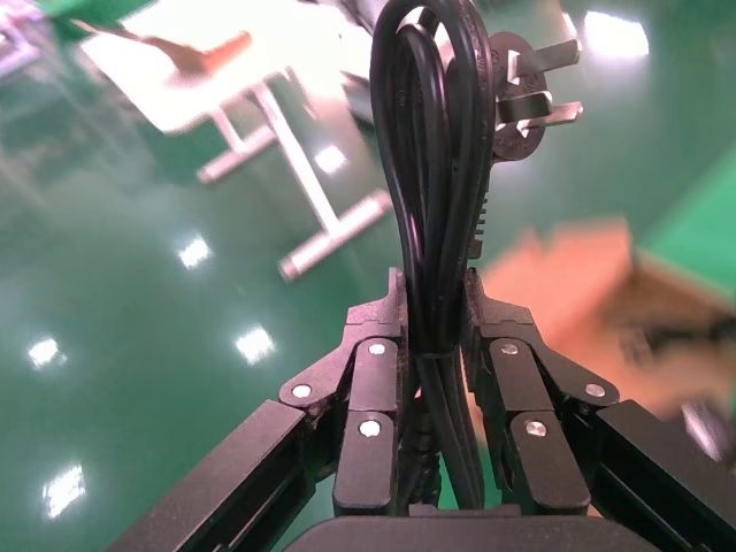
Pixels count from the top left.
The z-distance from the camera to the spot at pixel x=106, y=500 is 1448 mm.
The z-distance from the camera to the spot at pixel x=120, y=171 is 2703 mm.
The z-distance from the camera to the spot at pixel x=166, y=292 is 1977 mm.
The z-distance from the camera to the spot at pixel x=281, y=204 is 2120 mm.
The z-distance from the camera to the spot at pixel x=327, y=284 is 1758 mm.
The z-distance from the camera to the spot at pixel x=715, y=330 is 441 mm.
